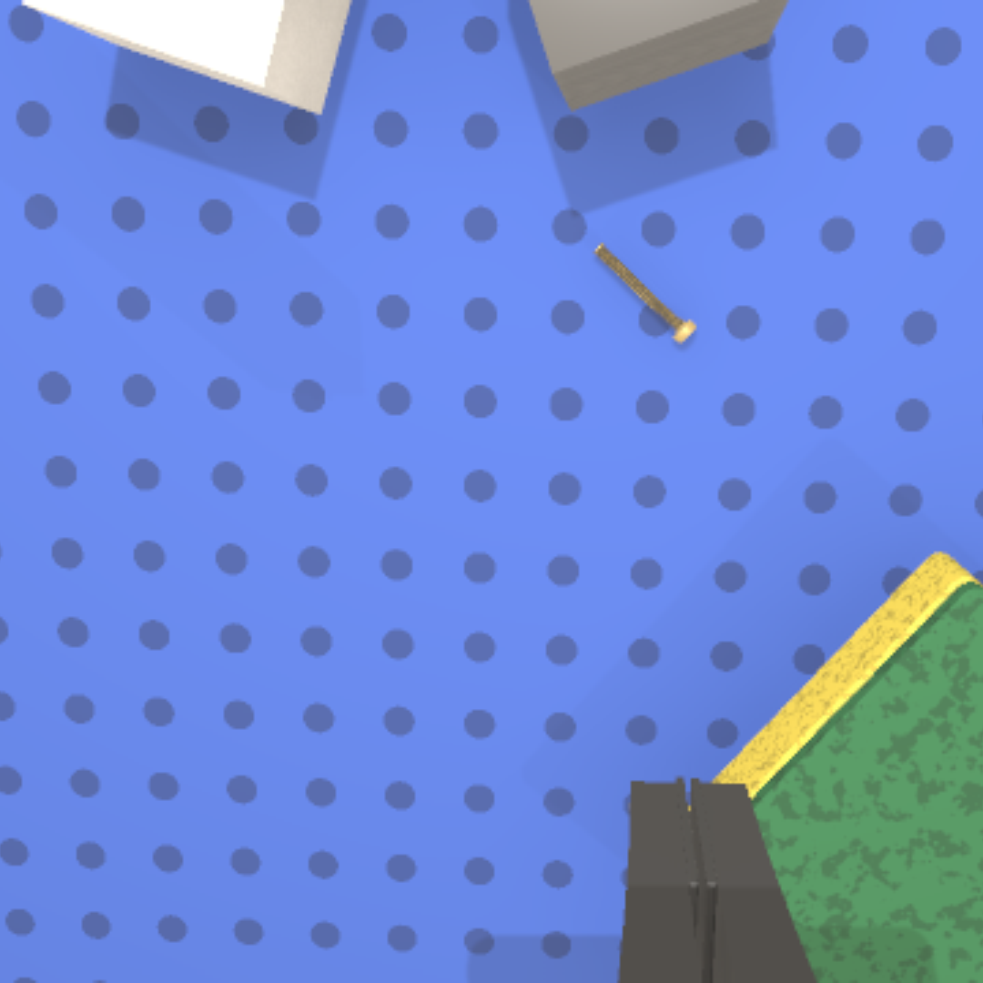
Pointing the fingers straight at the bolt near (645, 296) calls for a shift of 0.4 centimetres left and 7.2 centimetres up.
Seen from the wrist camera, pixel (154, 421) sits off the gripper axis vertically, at 4.6 centimetres up.
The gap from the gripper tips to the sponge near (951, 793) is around 6.9 centimetres.
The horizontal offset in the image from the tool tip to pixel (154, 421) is 10.2 centimetres left.
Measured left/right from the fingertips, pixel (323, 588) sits 7.0 centimetres left.
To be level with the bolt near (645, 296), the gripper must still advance 7.0 centimetres.
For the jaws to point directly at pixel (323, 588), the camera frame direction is up.
